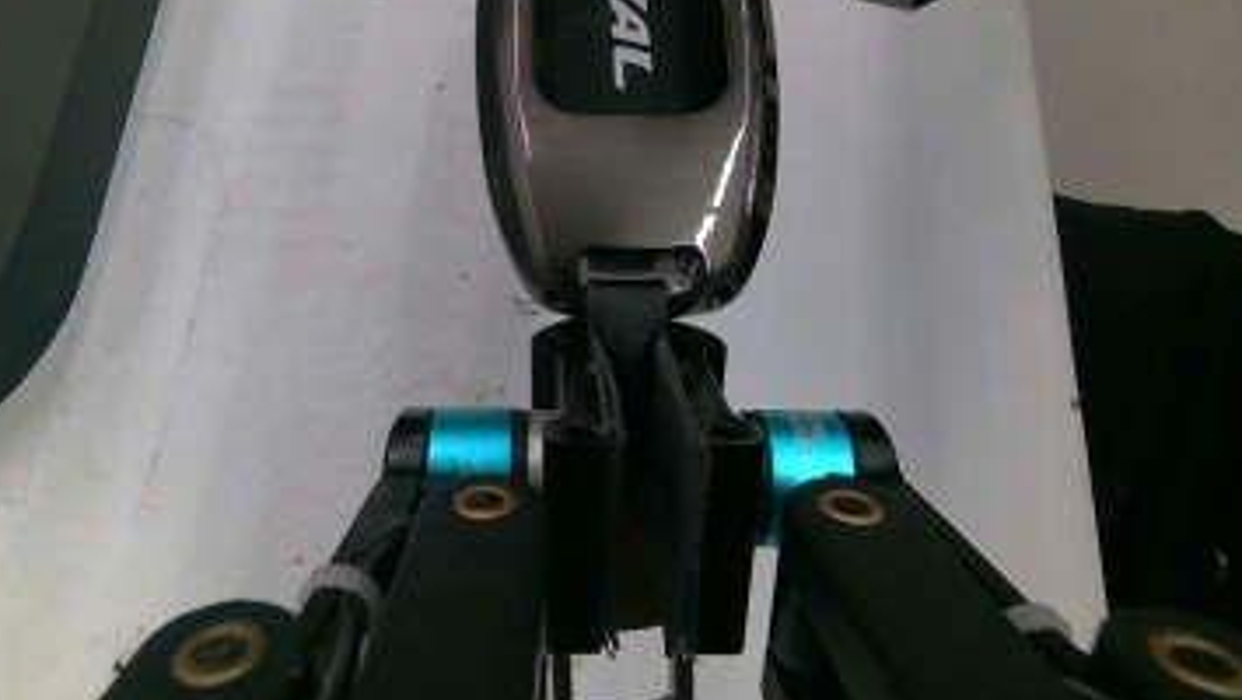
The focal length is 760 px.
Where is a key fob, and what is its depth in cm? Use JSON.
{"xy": [624, 19], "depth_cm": 9.3}
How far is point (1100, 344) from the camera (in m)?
0.361
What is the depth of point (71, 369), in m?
0.225
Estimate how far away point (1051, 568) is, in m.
0.207
